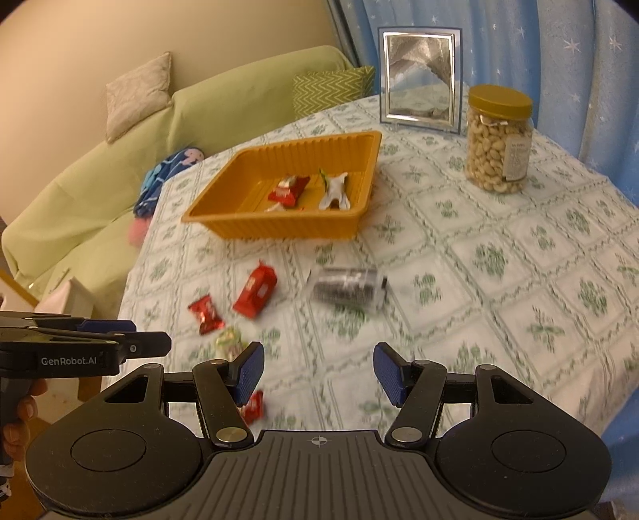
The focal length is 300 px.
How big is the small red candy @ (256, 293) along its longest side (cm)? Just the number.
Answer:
6.3
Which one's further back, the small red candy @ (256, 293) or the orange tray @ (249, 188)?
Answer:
orange tray
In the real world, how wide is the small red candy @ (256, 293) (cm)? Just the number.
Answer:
3.1
